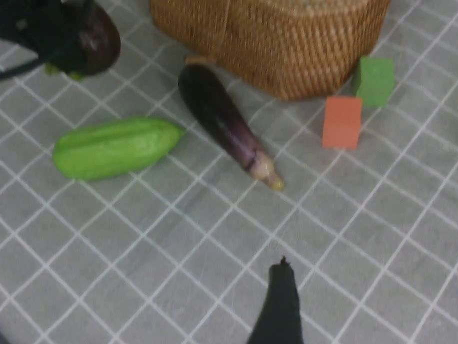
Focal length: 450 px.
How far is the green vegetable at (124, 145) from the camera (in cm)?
43.7
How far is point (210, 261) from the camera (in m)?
0.42
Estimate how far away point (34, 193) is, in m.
0.46
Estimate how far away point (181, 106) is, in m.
0.51
